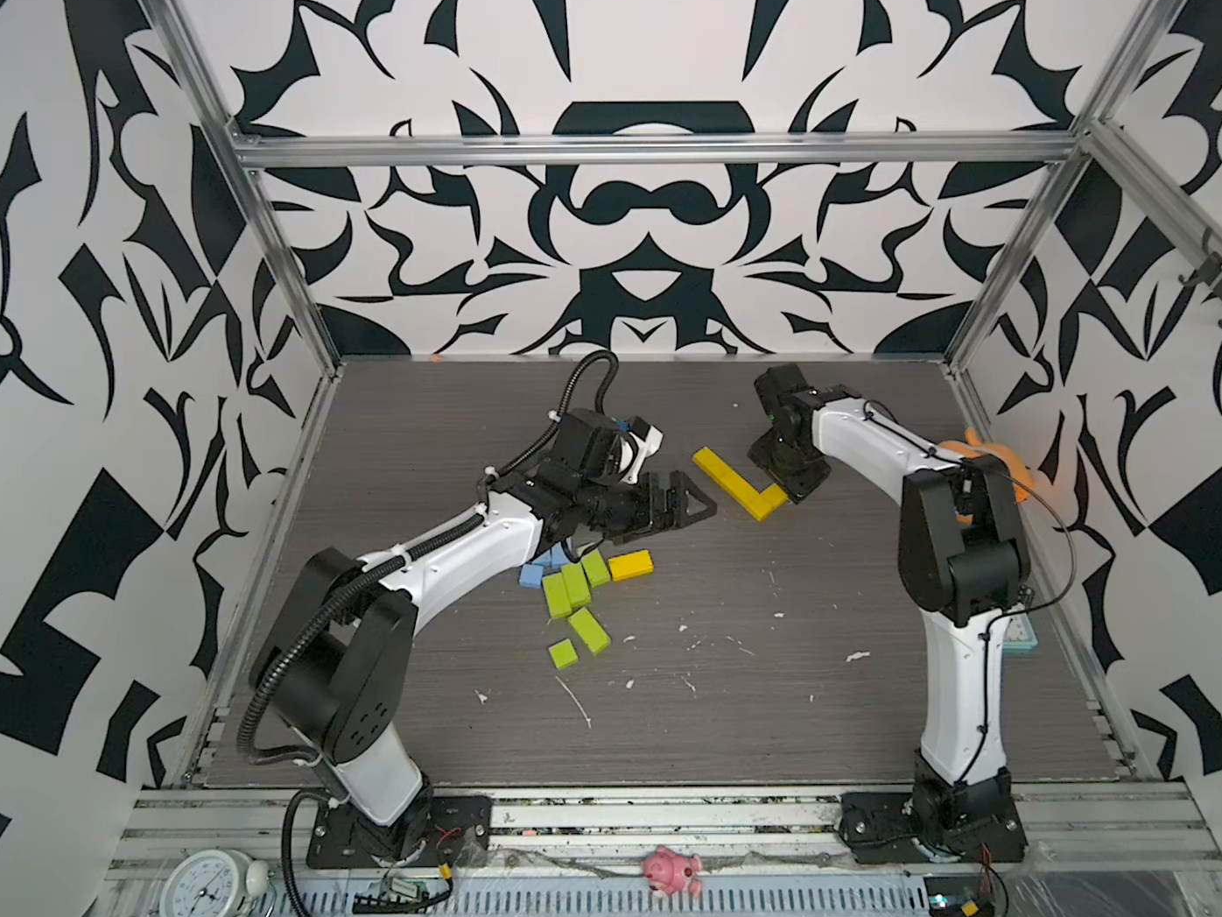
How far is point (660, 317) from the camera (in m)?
1.21
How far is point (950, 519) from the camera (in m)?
0.57
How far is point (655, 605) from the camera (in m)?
0.93
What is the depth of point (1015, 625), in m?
0.89
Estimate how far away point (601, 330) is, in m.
1.23
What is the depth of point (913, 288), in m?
1.16
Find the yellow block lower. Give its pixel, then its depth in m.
(622, 567), 0.957 m
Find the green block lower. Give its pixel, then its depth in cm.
(583, 623), 90.2 cm
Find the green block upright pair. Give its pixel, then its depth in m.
(565, 591), 0.931 m
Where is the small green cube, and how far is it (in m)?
(562, 652), 0.880 m
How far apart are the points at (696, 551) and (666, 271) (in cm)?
47.2
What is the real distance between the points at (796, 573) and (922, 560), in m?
0.39
